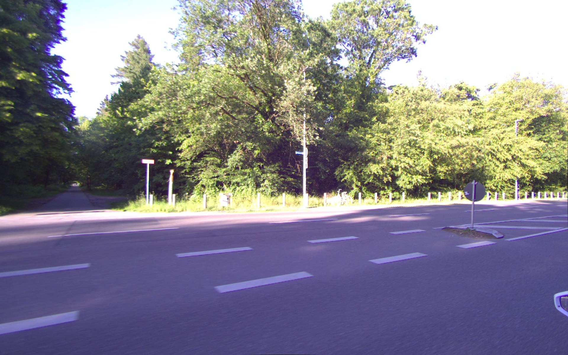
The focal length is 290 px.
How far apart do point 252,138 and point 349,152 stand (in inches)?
412

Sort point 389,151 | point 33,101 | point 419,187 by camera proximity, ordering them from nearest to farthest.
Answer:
point 33,101, point 389,151, point 419,187

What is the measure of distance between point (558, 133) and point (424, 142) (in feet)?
101

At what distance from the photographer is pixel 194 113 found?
18.5 metres

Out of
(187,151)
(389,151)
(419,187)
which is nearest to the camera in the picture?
(187,151)

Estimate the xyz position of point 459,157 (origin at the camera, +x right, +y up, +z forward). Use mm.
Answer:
(15522, 1933, 26092)

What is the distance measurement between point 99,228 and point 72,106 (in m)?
13.7

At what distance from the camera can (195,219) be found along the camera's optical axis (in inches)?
386

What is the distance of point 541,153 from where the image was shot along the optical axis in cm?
3561

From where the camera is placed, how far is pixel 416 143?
26044 mm

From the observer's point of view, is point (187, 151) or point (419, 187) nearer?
point (187, 151)

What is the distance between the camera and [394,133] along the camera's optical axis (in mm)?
25921

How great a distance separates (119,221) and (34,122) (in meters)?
11.7

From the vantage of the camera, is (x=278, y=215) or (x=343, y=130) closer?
(x=278, y=215)

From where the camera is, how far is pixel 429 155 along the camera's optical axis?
87.1 feet

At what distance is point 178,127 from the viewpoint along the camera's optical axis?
60.4 ft

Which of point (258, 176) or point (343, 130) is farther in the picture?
point (343, 130)

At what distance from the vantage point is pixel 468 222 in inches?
418

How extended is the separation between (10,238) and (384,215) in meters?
11.6

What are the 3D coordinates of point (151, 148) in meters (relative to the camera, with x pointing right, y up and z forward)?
(-9.25, 2.02, 19.96)

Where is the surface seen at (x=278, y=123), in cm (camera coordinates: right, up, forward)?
(-59, 418, 2260)

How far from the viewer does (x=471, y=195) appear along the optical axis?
9.02 m

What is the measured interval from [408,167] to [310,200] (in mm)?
10178
